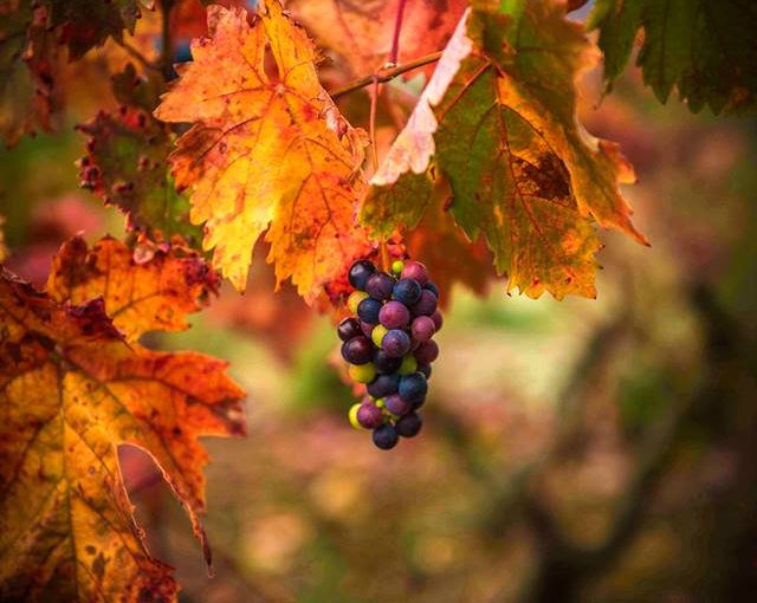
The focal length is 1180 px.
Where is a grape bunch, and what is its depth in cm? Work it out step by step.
Position in the image: (389, 345)
Edge pixels: (387, 449), (394, 263)
Span in the image = sqrt((394 - 387)**2 + (449 - 263)**2) = 186 px
Real span ~ 10.0 cm
Depth = focal length * real span / span in the image = 1180 * 10.0 / 186 = 63.4 cm
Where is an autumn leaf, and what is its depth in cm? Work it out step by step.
Position in the image: (136, 160)
Edge pixels: (115, 77), (157, 238)
Span in the image = sqrt((157 - 115)**2 + (238 - 77)**2) = 166 px
Real span ~ 9.9 cm
Depth = focal length * real span / span in the image = 1180 * 9.9 / 166 = 70.4 cm
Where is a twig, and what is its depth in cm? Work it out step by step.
Position in the image: (387, 73)
Edge pixels: (331, 95), (440, 54)
Span in the image = sqrt((440 - 331)**2 + (95 - 54)**2) = 116 px
Real span ~ 6.4 cm
Depth = focal length * real span / span in the image = 1180 * 6.4 / 116 = 65.1 cm
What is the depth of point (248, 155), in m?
0.635
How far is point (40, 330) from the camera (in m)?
0.673
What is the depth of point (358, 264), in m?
0.631
